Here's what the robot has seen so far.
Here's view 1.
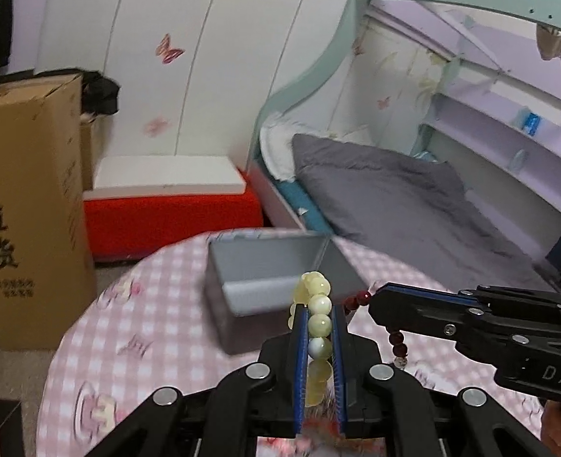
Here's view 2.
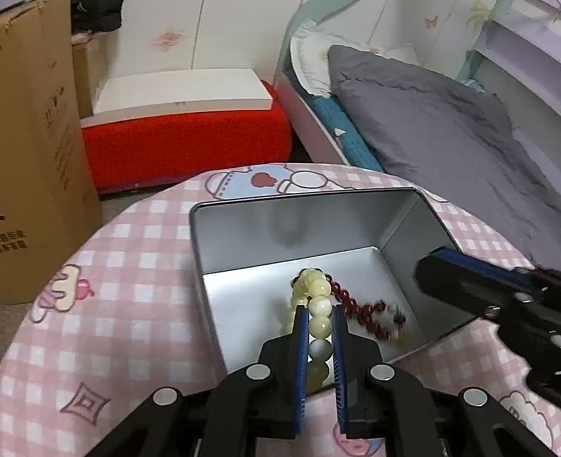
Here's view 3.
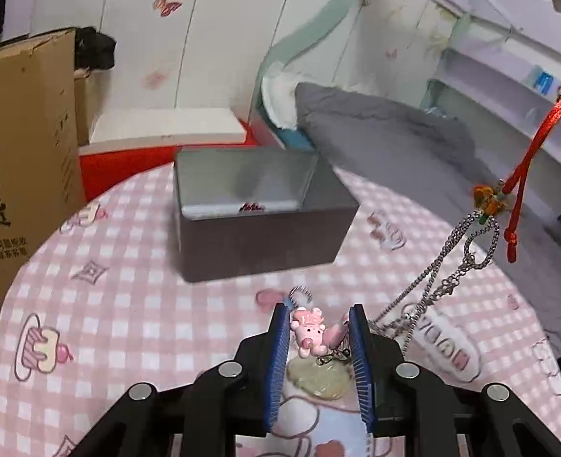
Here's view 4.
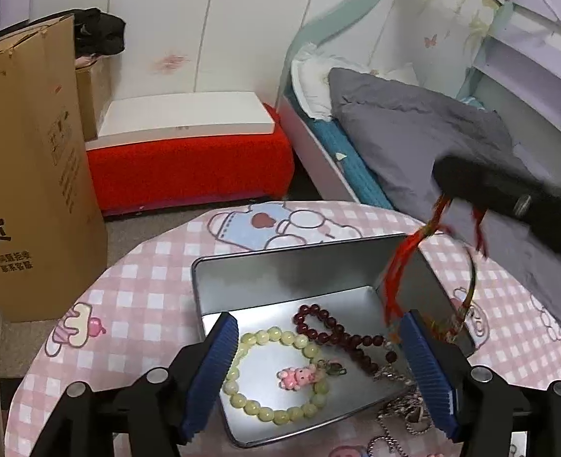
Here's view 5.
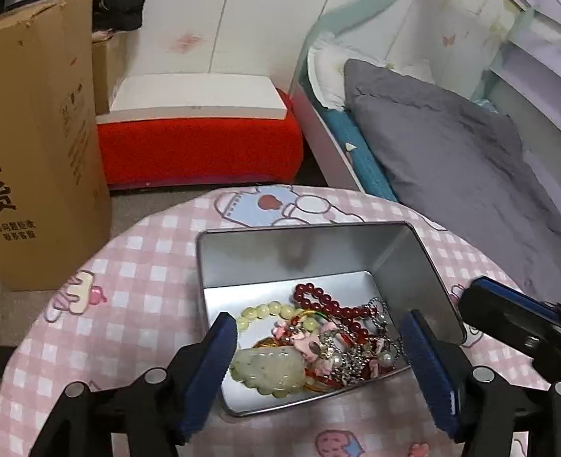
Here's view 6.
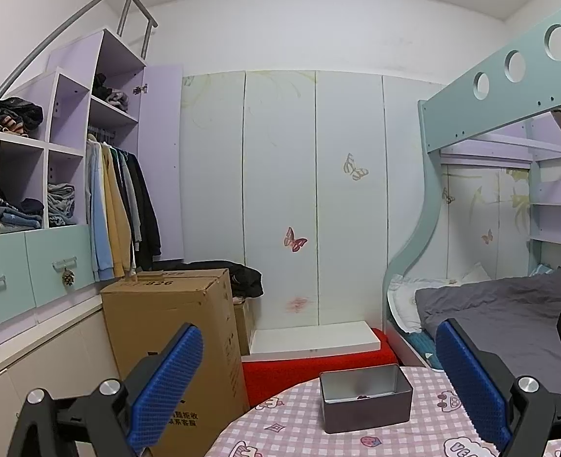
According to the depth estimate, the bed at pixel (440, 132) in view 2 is 0.89 meters from the camera.
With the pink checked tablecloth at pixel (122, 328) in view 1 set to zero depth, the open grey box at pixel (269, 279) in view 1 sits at 0.11 meters.
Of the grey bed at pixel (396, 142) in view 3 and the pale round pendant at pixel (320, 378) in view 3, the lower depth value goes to the pale round pendant.
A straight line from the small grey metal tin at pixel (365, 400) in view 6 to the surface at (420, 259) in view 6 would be 1.39 meters long.
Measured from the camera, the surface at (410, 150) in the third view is 1.11 meters away.
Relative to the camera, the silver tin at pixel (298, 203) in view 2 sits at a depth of 0.16 meters.
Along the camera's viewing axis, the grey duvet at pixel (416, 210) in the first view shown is 1.15 meters out.
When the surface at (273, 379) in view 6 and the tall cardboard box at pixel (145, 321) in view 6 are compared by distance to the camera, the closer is the tall cardboard box at pixel (145, 321) in view 6.
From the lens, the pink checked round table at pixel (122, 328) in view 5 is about 0.17 meters away.
